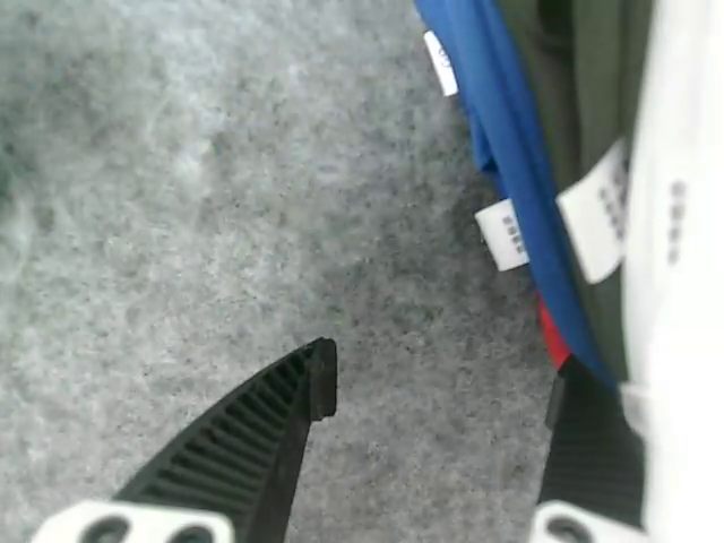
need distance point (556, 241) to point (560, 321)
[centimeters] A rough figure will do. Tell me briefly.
roughly 2 cm
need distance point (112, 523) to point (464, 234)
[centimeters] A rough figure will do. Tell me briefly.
roughly 9 cm
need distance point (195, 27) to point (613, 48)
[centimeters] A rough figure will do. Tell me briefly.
roughly 9 cm
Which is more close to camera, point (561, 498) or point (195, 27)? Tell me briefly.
Should be point (561, 498).
